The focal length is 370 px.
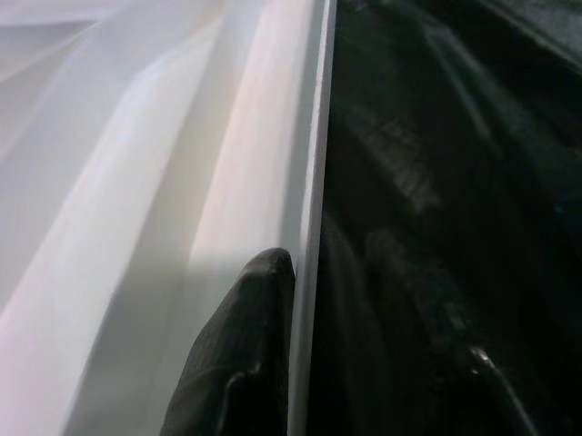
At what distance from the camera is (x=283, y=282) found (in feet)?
0.263

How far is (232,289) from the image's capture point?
0.079 metres

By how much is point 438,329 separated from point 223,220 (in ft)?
0.363

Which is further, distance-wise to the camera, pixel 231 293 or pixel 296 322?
pixel 296 322

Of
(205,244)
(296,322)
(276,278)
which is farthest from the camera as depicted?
(205,244)

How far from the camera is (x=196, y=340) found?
6.8cm

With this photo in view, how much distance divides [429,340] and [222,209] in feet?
0.376

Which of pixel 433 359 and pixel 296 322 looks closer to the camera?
pixel 433 359

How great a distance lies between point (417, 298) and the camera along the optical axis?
6.6 cm

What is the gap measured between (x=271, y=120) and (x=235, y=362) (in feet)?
0.474

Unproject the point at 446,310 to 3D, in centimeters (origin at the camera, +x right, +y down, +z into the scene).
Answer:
(2.6, 1.6, 6.3)

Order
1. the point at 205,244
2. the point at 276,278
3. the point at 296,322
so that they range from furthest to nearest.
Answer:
the point at 205,244 > the point at 296,322 > the point at 276,278

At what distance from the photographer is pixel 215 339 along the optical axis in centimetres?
6.3

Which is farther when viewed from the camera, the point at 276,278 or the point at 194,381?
the point at 276,278

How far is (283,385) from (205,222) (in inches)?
4.07

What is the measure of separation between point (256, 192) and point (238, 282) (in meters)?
0.081

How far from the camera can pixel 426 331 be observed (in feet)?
0.202

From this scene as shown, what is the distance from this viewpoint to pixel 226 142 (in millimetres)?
190

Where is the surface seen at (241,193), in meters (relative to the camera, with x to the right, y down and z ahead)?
(-0.023, -0.011, 0.161)

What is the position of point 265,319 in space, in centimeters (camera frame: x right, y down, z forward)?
(-0.5, 1.8, 6.7)

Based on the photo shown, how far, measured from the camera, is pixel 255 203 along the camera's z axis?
15.3cm

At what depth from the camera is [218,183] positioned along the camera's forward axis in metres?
0.169
